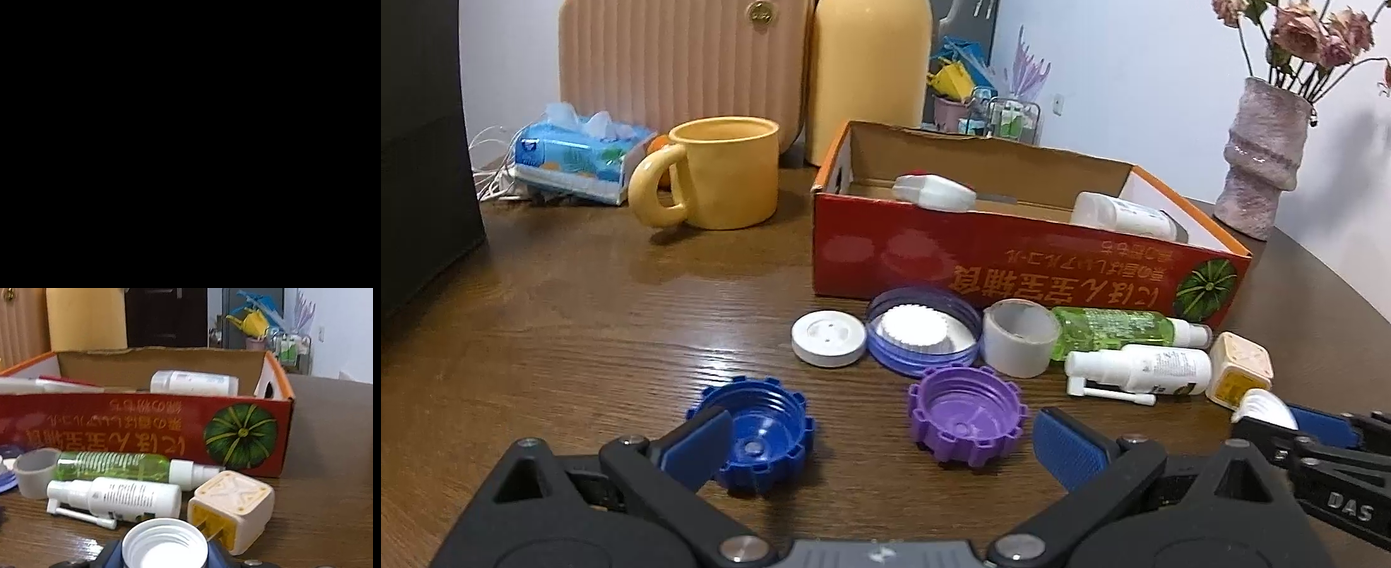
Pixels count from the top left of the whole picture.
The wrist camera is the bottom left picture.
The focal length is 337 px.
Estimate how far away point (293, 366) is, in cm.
189.0
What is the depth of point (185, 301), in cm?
420.4
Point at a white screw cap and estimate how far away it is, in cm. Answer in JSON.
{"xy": [164, 562], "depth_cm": 13.7}
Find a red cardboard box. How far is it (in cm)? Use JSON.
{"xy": [128, 431], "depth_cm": 28.0}
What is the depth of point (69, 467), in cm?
24.9
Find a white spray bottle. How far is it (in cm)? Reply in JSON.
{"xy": [119, 497], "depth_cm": 21.8}
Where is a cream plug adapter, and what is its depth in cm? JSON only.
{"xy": [232, 511], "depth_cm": 18.8}
